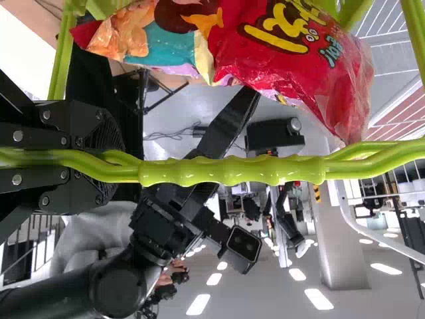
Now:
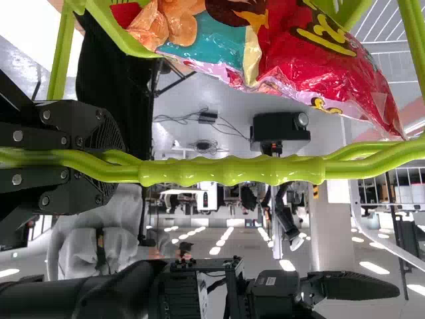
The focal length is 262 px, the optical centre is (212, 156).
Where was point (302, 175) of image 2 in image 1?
moved
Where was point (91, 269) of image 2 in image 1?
hidden
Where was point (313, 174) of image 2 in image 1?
moved
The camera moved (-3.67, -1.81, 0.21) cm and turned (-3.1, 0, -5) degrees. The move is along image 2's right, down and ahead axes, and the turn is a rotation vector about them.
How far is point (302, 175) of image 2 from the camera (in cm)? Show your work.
Same point in image 1: it moved, so can't triangulate
Depth by eye ≈ 13.5 cm
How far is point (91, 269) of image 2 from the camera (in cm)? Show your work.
Same point in image 1: hidden, so can't triangulate
Depth by eye ≈ 111.9 cm
